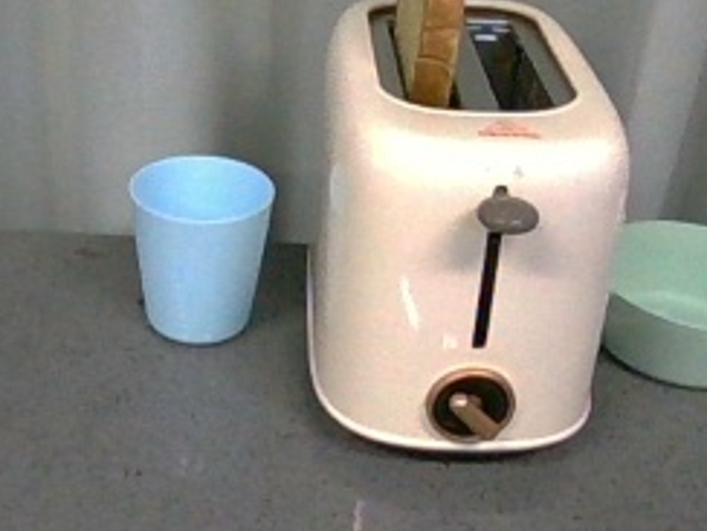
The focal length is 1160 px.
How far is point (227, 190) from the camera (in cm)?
65.3
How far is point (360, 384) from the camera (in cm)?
54.7
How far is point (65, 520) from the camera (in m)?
0.519
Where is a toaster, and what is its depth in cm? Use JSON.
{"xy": [456, 285], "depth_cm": 50.2}
